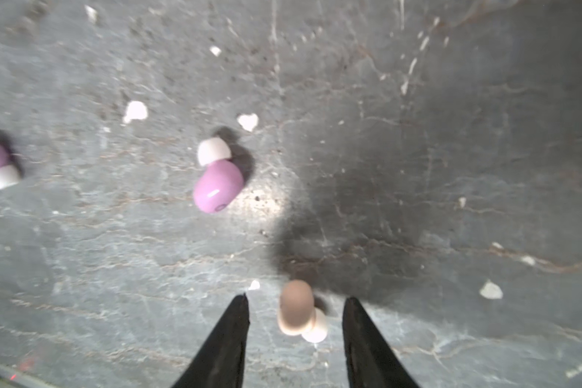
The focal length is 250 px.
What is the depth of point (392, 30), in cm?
8.0
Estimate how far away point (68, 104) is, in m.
0.111
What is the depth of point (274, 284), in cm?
11.4
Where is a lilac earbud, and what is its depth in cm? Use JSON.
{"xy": [219, 187], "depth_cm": 9.2}
